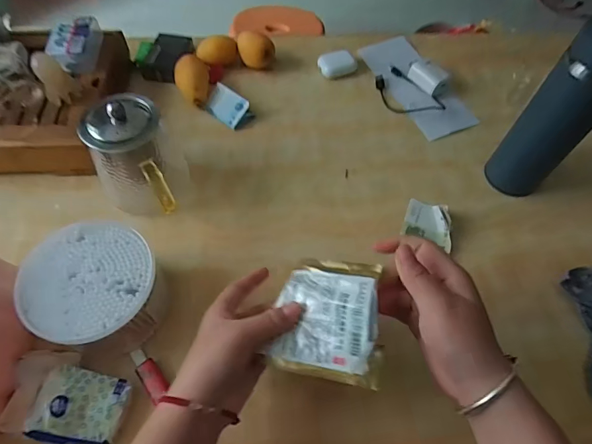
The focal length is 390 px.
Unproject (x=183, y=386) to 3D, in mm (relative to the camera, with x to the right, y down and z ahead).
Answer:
(-85, 124, 295)

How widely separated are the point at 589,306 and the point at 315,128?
1.288 feet

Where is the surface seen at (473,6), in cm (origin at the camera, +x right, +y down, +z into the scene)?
(73.2, -88.7, 161.3)

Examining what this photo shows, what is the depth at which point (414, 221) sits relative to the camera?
48.8 cm

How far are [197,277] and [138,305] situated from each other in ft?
0.319

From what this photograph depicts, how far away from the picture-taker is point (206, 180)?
505 millimetres

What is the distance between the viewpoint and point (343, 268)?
33.2 cm

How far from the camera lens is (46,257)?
14.63 inches

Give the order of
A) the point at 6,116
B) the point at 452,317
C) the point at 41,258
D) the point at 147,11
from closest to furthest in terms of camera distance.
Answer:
the point at 452,317
the point at 41,258
the point at 6,116
the point at 147,11

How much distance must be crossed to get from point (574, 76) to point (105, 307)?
1.604 feet

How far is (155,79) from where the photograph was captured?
1.971ft

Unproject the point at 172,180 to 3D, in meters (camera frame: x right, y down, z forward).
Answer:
(-0.156, -0.052, 0.495)

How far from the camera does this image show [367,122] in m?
0.567

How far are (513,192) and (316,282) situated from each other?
0.320 meters

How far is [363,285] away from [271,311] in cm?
7.9

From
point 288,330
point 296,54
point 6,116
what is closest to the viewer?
point 288,330

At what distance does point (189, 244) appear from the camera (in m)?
0.464

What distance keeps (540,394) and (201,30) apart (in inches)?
70.73

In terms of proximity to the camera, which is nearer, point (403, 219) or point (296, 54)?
point (403, 219)

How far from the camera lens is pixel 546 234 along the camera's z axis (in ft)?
1.565

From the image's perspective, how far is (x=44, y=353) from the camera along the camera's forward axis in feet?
1.276

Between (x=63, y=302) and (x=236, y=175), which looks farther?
(x=236, y=175)
